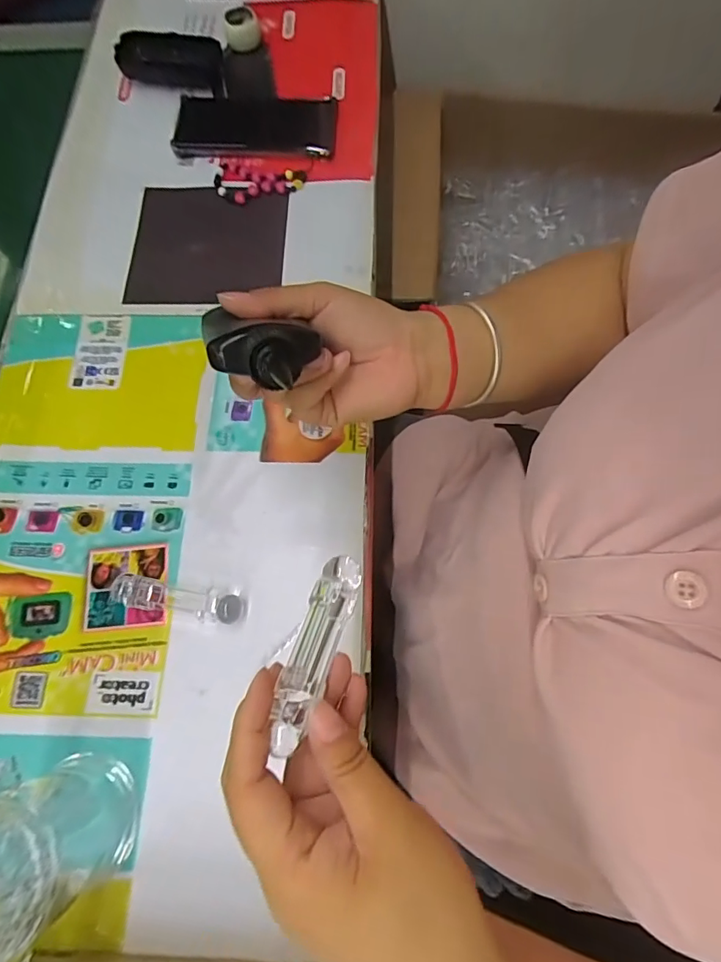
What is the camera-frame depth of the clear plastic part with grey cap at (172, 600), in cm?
35.2
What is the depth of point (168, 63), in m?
0.502
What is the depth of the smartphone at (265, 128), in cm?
49.1
